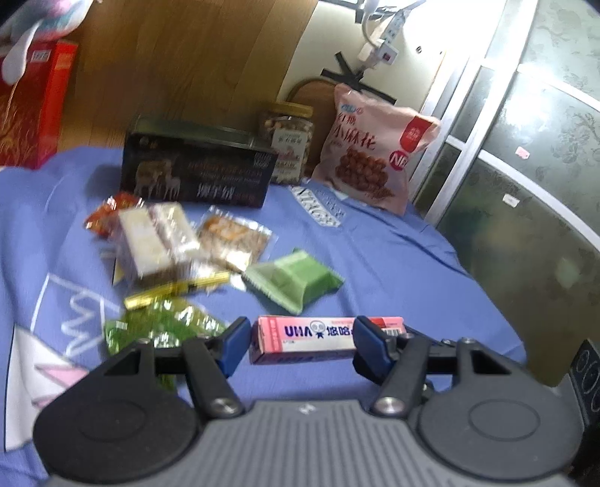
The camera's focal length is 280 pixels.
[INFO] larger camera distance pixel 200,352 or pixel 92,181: pixel 92,181
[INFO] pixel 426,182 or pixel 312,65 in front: pixel 312,65
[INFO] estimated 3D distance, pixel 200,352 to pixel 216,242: 20.1 cm
